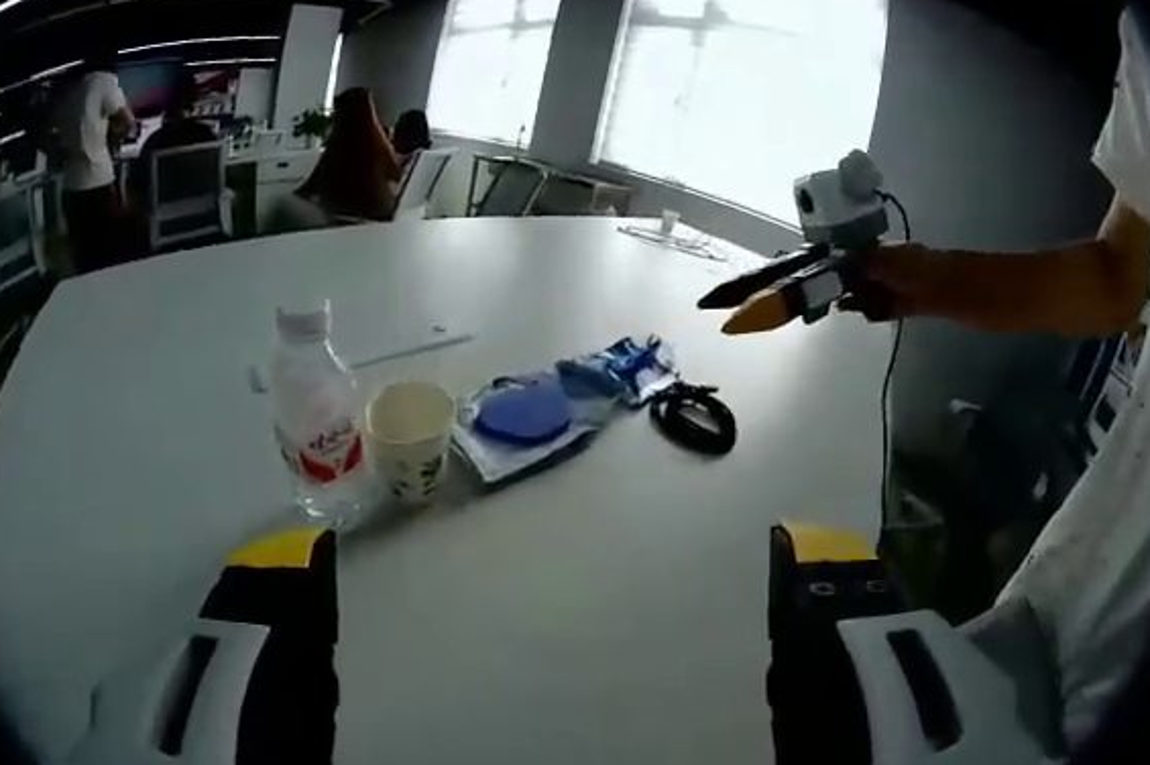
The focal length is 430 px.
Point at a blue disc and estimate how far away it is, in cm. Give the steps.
Pixel: (522, 414)
Opposite edges: (477, 414), (570, 414)
Size in the image = 570 - 477 = 93 px
True size ≈ 9.9 cm
Depth = focal length * true size / size in the image = 430 * 9.9 / 93 = 45.8 cm
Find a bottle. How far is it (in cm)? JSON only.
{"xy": [312, 387], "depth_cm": 21.9}
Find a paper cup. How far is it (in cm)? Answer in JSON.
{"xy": [412, 414], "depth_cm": 32.7}
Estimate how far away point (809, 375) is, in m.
0.698
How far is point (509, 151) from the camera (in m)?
3.299
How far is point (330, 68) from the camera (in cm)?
428.0
